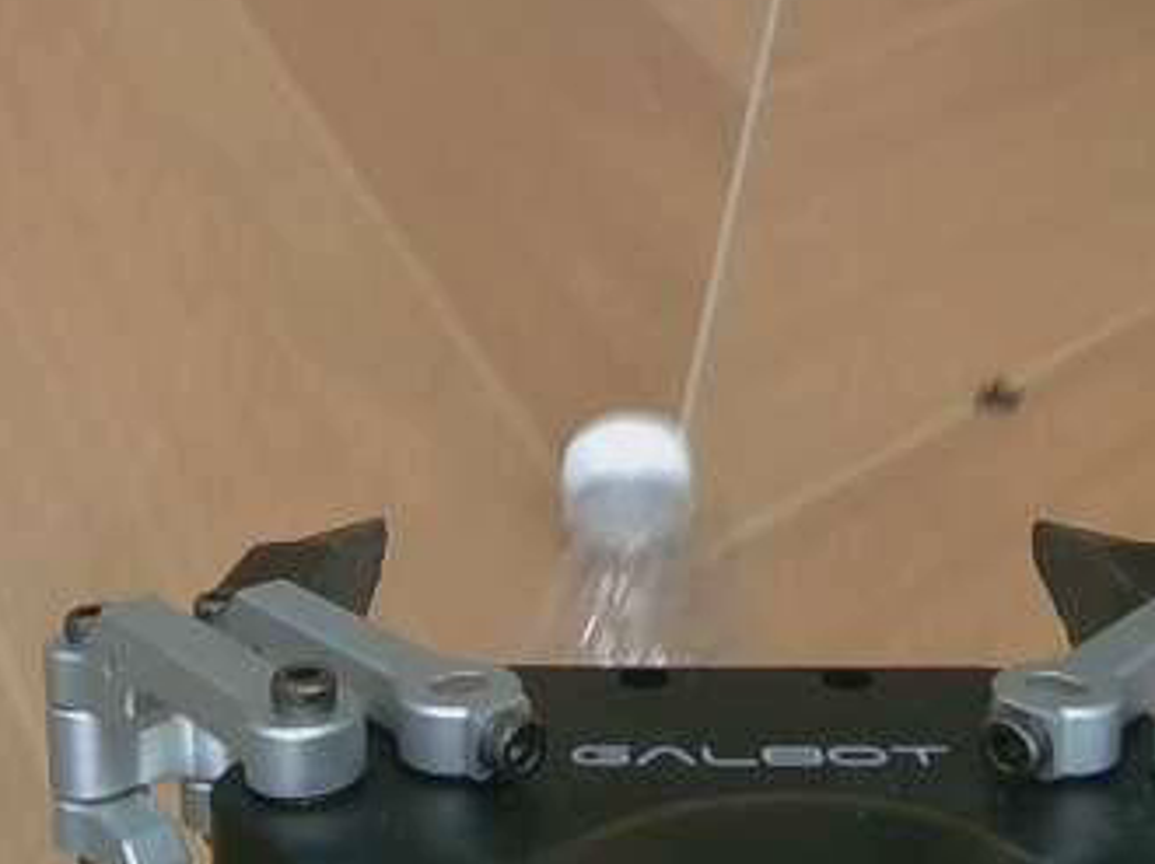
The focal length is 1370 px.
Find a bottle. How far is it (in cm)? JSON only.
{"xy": [628, 466], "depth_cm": 32.3}
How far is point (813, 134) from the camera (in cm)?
47.0
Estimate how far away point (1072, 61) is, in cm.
51.5
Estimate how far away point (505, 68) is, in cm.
47.4
